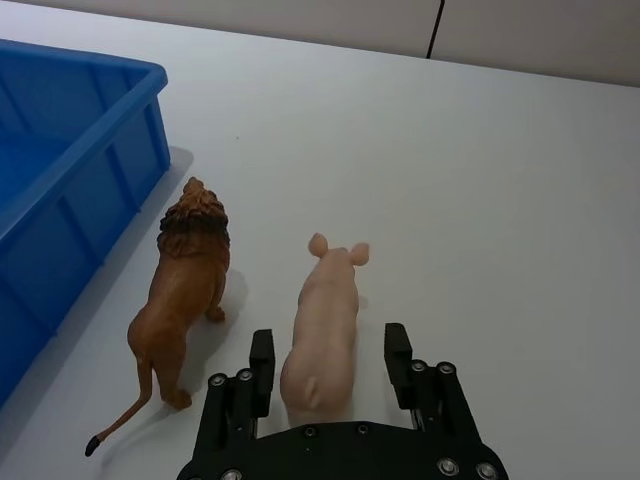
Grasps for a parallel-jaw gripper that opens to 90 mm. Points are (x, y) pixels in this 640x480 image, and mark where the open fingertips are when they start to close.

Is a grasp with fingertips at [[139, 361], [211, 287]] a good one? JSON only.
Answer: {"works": false, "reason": "too_narrow"}

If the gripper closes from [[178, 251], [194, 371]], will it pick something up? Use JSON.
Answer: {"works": false, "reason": "finger_hits_object"}

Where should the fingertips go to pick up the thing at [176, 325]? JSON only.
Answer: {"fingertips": [[131, 310], [225, 333]]}

